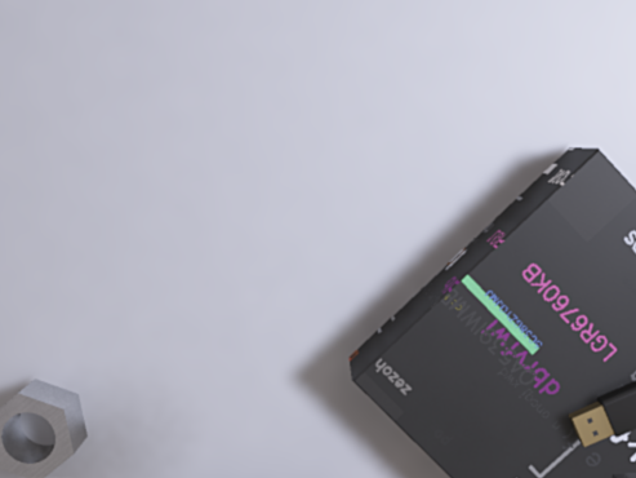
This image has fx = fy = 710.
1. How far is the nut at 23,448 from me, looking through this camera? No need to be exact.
approx. 287mm
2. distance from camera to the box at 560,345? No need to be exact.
approx. 258mm
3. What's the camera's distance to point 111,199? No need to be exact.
approx. 281mm
